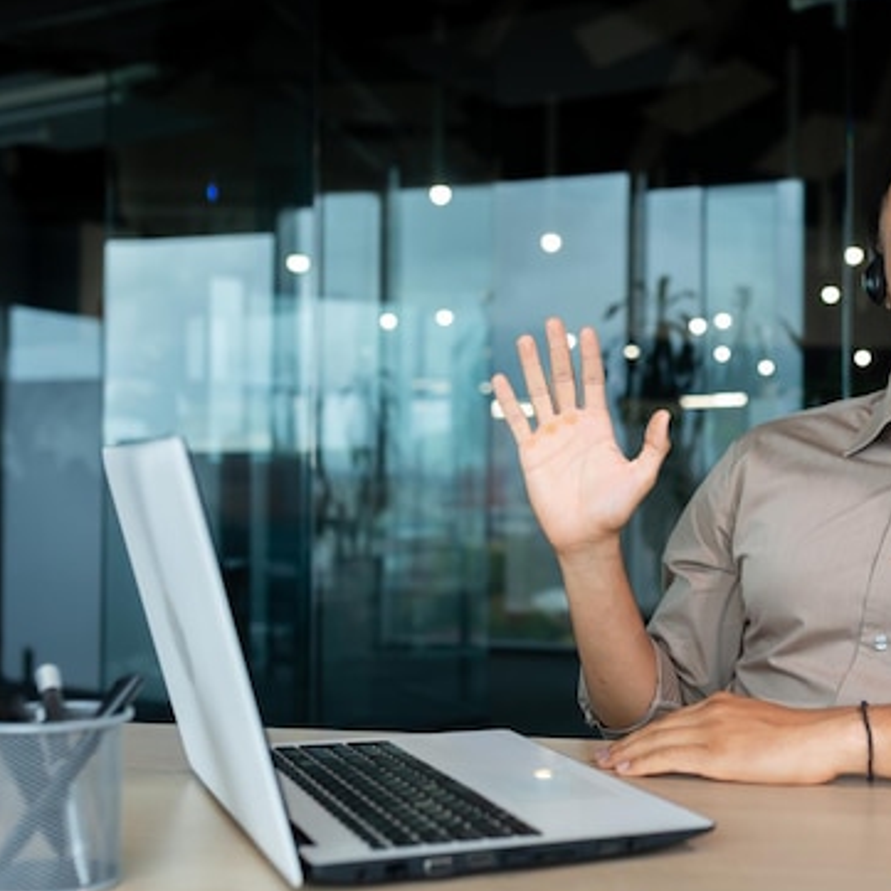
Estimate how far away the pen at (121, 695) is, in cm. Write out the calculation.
Edge pixels: (138, 674), (103, 717)
Physical size across the view ≈ 3.8 cm
Apparent size = √((138 − 103)² + (717 − 674)²) = 55 px
Focal length ≈ 1400 px
Depth = focal length × physical size ÷ apparent size = 1400 × 3.8 ÷ 55 = 96.7 cm
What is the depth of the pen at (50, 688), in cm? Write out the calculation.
Edge pixels: (44, 663), (56, 721)
Physical size across the view ≈ 4.0 cm
Apparent size = √((56 − 44)² + (721 − 663)²) = 59 px
Depth = focal length × physical size ÷ apparent size = 1400 × 4.0 ÷ 59 = 94.9 cm
